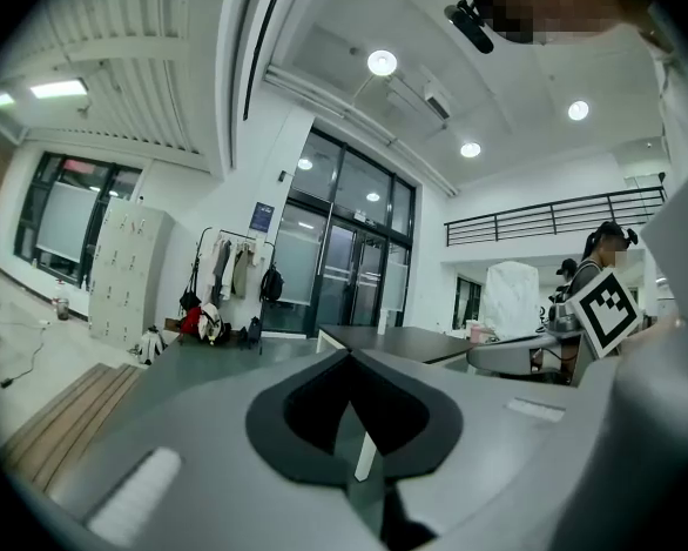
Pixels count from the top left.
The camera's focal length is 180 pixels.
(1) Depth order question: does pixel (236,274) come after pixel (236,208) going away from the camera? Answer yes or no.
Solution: No
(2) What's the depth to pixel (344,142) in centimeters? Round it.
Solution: About 374 cm
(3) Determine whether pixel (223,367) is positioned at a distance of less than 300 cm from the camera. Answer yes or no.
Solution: Yes
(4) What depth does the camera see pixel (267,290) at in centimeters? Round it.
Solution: About 237 cm
